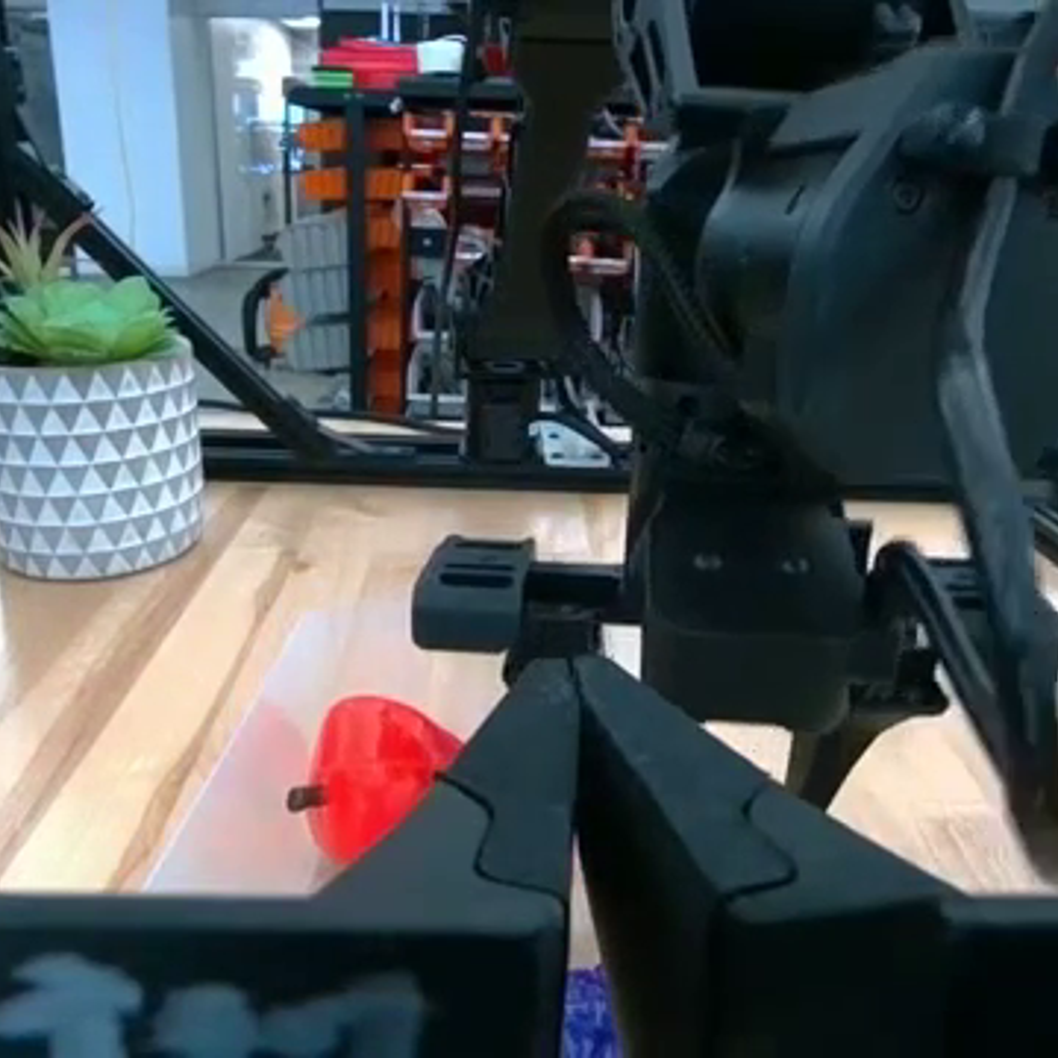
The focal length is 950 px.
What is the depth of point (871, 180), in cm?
16.8
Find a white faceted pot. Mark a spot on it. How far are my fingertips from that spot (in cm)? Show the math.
Where the fingertips would meet: at (567, 696), depth ≈ 10.9 cm
White faceted pot: at (80, 430), depth ≈ 53.2 cm
Ahead = object depth − fingertip depth = 53.2 − 10.9 = 42.3 cm
Right of the fingertips ≈ -23.2 cm
Down from the fingertips ≈ -7.7 cm
Total distance = √(ahead² + right² + down²) = √(42.3² + (-23.2)² + (-7.7)²) = 48.9 cm
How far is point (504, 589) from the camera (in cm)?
29.1
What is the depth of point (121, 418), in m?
0.541
